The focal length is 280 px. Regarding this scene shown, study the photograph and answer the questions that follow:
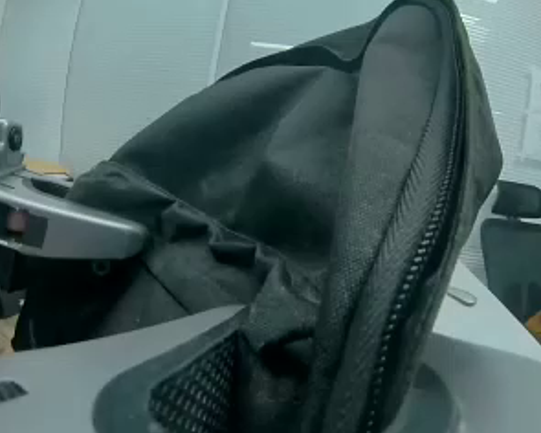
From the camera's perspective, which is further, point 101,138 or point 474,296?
point 101,138

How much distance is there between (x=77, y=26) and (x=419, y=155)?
2.127 metres

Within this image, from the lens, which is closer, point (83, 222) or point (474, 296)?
point (83, 222)

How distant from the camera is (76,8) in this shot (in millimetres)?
1273

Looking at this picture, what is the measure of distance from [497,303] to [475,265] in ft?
2.016

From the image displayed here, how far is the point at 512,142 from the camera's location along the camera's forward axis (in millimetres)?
1063

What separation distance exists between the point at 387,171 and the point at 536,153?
5.401ft

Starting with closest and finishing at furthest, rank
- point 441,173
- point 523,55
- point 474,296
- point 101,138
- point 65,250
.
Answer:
point 441,173, point 65,250, point 474,296, point 523,55, point 101,138

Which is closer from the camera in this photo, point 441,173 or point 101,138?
point 441,173

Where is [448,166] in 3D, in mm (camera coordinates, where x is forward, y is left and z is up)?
(80, -59, 15)

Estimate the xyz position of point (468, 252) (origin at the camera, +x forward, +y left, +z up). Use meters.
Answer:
(1.240, -1.000, -0.215)

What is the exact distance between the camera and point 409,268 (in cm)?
7.6

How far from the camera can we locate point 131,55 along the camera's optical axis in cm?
130.0

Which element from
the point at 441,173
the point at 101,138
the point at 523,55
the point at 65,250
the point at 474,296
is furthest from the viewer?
the point at 101,138

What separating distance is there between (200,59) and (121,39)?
1.818 ft

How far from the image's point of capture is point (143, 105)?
136.4 cm

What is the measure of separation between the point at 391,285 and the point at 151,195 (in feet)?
0.434

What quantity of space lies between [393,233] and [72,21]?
7.205 feet

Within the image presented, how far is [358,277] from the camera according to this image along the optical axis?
0.270 feet

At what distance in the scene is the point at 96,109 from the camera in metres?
1.432

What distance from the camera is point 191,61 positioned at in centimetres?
124.7

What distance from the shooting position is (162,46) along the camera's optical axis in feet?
4.108

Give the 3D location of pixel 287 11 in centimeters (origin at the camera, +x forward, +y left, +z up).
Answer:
(109.3, -7.4, 96.9)
